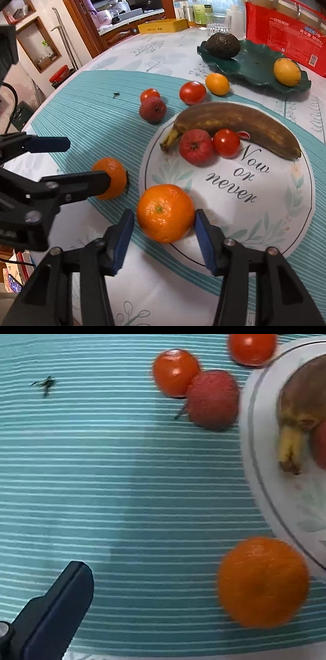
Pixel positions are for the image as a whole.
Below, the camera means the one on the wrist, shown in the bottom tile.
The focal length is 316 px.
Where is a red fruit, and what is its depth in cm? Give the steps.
Position in the image: (212, 400)
Edge pixels: (209, 429), (217, 370)
Size in pixels = √((217 - 209)² + (429 - 370)²) = 60 px
Physical size ≈ 3.2 cm
Depth = focal length × physical size / size in pixels = 316 × 3.2 / 60 = 16.9 cm
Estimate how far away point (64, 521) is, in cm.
14.8
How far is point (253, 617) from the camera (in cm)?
11.7
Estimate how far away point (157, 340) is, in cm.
19.9
